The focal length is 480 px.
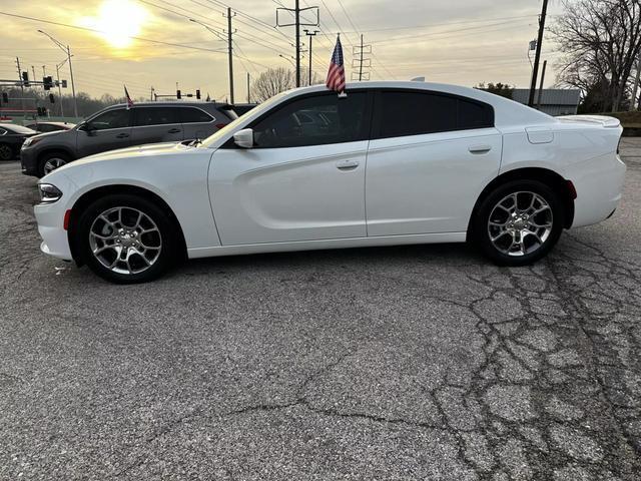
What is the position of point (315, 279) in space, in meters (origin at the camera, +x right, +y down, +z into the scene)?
(-0.04, 0.34, 4.18)

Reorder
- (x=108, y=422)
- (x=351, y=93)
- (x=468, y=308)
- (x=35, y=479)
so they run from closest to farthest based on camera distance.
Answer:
(x=35, y=479)
(x=108, y=422)
(x=468, y=308)
(x=351, y=93)

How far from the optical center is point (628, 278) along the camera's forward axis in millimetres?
4062

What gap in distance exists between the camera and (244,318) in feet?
11.3

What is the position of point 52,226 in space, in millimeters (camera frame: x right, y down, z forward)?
(-2248, -113, 4004)

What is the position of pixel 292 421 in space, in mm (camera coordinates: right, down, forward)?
(-133, 876, 2312)

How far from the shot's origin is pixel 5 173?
12.6 m

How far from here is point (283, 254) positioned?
16.0 feet

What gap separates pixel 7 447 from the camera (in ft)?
7.08

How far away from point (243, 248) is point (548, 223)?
2.76 m

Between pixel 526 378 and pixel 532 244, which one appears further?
pixel 532 244

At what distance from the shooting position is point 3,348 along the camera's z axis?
3.07 metres

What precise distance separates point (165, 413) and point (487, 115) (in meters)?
3.56

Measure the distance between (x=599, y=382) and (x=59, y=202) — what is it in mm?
4078

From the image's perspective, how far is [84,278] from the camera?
14.2 feet

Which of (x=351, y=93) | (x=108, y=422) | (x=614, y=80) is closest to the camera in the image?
(x=108, y=422)

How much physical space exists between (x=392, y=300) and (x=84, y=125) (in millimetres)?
8992

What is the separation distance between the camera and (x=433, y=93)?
427 cm

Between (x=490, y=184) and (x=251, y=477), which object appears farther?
(x=490, y=184)

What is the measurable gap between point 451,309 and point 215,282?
6.50ft

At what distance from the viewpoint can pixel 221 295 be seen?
12.7 ft

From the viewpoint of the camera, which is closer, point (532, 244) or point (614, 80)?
point (532, 244)

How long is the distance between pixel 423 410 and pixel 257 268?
243 centimetres
